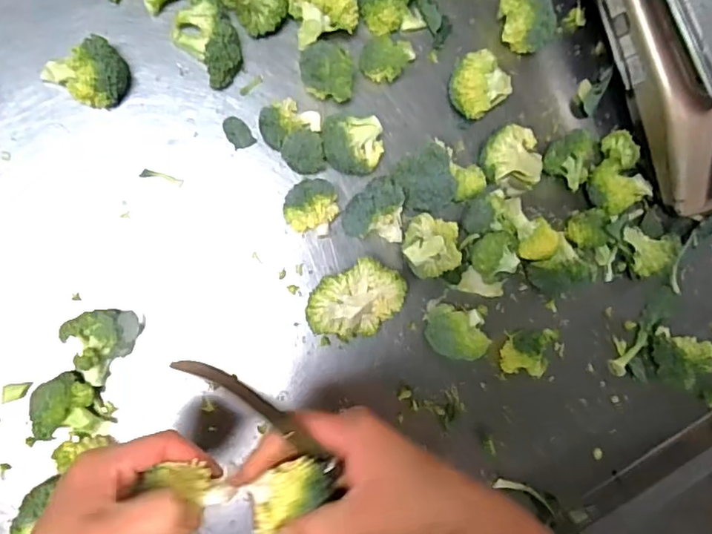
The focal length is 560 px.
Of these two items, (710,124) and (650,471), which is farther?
(650,471)

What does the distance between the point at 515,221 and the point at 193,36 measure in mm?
317

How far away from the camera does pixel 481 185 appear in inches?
19.17

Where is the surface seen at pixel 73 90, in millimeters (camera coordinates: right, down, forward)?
(-220, -138, 435)

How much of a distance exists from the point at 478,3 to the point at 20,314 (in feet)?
1.582

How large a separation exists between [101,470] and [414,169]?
0.312m

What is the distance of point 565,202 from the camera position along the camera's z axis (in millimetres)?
519

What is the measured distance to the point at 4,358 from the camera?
1.494 feet

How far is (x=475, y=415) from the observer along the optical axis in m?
0.509

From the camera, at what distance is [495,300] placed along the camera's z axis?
1.686ft

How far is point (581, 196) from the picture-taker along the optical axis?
1.726 feet

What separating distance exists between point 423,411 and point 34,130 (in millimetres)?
405

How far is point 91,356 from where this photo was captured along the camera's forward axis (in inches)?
16.76

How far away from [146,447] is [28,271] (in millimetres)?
221

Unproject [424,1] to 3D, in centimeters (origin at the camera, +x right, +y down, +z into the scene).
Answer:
(6.0, -23.1, 48.5)

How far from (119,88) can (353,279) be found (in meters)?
0.244

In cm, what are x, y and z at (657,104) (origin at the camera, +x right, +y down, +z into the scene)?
(25.6, -13.7, 47.3)

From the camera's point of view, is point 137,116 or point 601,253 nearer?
point 137,116

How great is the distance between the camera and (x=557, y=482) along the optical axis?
1.716 ft

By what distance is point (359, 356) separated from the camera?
492 mm

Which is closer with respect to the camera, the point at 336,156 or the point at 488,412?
the point at 336,156
